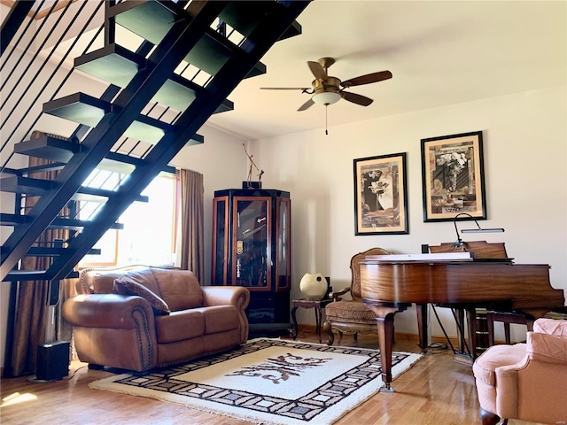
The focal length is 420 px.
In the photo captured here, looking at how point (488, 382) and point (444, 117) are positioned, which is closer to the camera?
point (488, 382)

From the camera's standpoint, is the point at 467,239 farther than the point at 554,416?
Yes

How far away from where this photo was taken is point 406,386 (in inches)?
121

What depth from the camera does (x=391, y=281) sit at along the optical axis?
283 cm

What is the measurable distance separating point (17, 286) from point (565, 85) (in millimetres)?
5787

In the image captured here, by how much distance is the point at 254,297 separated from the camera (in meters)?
5.28

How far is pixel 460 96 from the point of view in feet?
15.9

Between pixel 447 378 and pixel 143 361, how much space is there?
2400 mm

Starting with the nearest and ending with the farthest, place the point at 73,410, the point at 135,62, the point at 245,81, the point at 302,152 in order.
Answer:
the point at 135,62
the point at 73,410
the point at 245,81
the point at 302,152

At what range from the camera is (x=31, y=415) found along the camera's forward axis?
254 centimetres

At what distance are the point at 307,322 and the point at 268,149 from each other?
105 inches

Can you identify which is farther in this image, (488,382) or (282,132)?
(282,132)

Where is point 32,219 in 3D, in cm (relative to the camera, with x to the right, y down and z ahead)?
(-158, 4, 264)

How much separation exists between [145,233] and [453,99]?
3967 millimetres

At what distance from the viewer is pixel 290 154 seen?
6.29 meters

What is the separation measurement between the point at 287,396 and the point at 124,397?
1.12m

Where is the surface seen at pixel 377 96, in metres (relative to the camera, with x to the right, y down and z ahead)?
(1.09, -1.34, 4.85)

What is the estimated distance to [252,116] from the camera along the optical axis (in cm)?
551

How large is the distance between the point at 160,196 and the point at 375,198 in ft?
9.01

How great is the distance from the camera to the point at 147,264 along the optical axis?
16.1ft

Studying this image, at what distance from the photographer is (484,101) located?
496 centimetres

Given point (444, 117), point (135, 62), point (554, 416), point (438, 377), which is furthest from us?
point (444, 117)

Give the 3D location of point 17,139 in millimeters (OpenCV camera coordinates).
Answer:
(-2340, -642, 3686)
